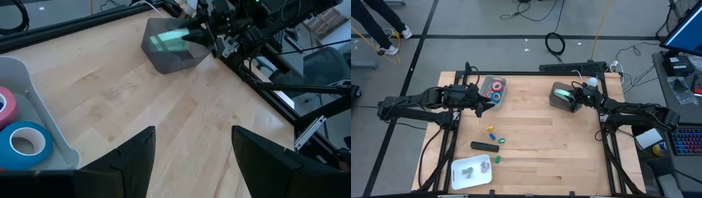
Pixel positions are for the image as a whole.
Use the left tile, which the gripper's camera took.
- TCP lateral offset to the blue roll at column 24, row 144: Left by 0.24 m
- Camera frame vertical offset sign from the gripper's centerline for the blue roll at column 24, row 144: Down
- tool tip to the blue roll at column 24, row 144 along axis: 0.13 m
